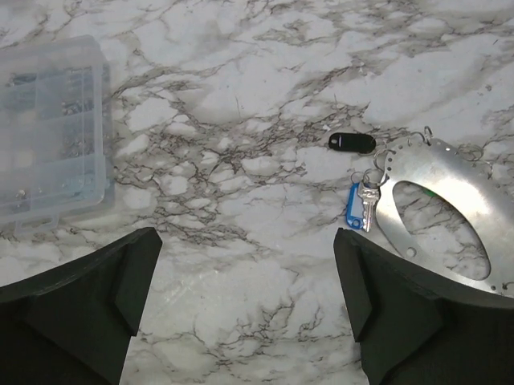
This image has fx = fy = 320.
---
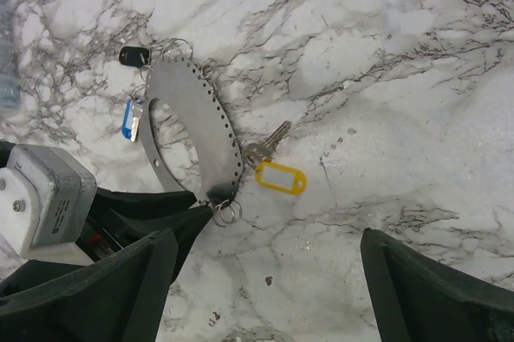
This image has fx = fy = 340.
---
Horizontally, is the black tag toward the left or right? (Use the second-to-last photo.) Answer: right
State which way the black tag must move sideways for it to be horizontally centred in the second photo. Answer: right
